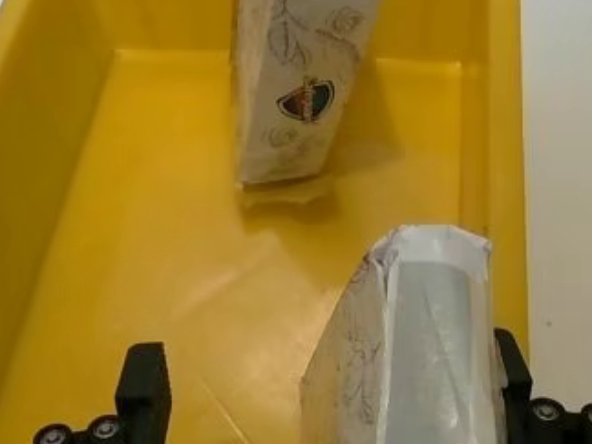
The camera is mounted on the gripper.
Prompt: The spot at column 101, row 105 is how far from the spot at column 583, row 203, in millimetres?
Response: 204mm

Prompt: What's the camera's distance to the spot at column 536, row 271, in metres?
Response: 0.268m

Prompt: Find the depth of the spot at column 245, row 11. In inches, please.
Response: 10.3in

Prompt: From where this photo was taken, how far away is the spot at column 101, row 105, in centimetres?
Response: 31.4cm

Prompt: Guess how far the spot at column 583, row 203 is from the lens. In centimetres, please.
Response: 28.1cm

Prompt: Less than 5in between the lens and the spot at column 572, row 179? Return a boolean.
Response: False

